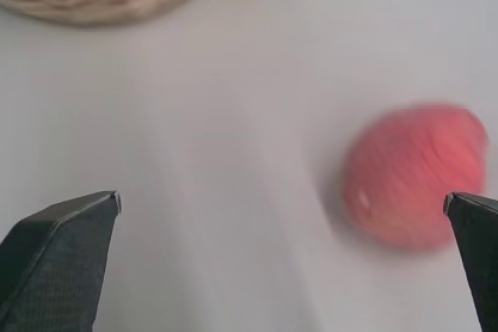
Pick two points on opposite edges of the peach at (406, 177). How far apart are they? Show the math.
True size: about 5.6 cm
Opposite edges: (339, 177), (486, 177)
Apparent size = 486 - 339 = 147 px
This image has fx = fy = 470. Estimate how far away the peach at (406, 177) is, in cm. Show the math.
Depth = focal length * true size / apparent size = 470 * 5.6 / 147 = 17.9 cm
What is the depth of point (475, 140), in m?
0.179
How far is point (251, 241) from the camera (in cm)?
21.4
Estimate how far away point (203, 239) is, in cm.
21.5
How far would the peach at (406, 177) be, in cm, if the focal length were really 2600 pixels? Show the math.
Depth = focal length * true size / apparent size = 2600 * 5.6 / 147 = 99.0 cm
